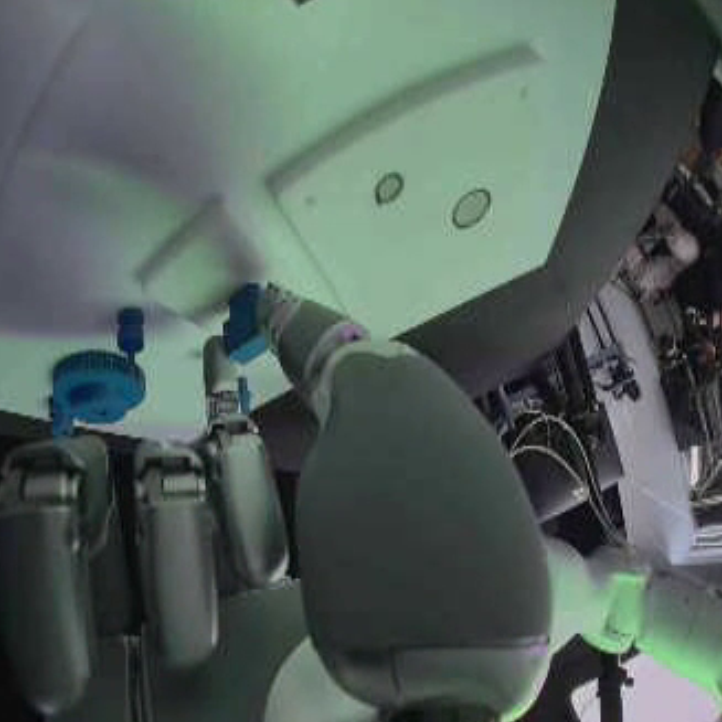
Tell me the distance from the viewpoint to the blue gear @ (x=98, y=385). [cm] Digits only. 12.6
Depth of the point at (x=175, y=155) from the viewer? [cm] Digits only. 7.8
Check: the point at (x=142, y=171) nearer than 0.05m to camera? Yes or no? No.
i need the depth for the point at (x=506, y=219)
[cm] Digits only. 16.3
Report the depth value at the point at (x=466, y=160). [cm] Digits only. 12.0
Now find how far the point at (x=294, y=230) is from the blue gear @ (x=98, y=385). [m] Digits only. 0.133
